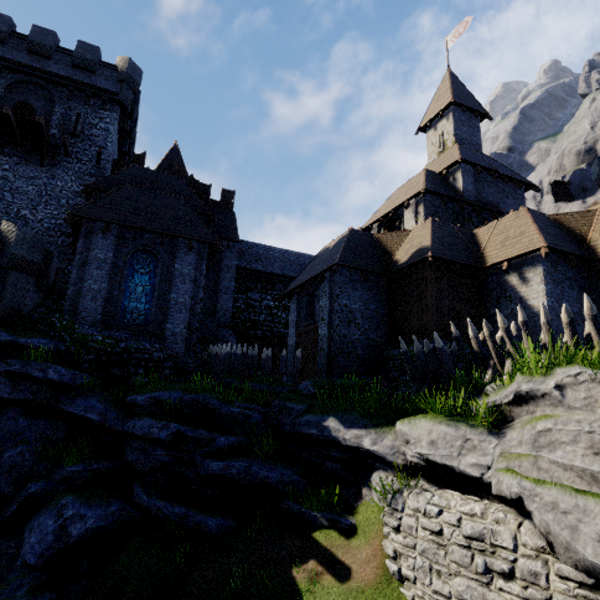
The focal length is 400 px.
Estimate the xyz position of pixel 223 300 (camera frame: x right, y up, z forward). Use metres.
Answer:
(-5.12, 0.00, 26.06)

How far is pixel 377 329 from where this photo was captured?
20014 millimetres

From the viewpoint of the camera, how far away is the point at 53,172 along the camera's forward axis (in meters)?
23.0

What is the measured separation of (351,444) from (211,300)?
1694 cm

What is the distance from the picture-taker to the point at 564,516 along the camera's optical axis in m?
6.40

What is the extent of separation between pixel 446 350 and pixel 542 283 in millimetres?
6453

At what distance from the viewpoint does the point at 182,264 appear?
19.3 m

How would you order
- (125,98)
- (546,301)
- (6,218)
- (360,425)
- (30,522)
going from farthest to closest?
(125,98)
(6,218)
(546,301)
(30,522)
(360,425)

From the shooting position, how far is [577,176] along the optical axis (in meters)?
71.7

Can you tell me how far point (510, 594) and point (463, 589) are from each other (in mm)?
866

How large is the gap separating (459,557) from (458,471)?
1.55m

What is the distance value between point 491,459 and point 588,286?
1342 cm

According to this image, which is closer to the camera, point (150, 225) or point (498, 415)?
point (498, 415)

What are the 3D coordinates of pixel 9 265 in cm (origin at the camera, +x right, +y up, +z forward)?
(-1211, 144, 1576)

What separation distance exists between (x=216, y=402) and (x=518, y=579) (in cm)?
951

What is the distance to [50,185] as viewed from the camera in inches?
898

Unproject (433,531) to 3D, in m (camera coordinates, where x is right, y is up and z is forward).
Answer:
(2.76, -4.81, 8.55)

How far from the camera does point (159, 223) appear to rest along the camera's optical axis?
19.3 metres

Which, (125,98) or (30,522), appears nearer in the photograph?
(30,522)

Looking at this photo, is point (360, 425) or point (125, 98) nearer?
point (360, 425)

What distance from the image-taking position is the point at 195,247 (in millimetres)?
19764

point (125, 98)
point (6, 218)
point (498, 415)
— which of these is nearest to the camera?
point (498, 415)

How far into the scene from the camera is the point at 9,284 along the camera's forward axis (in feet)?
51.3
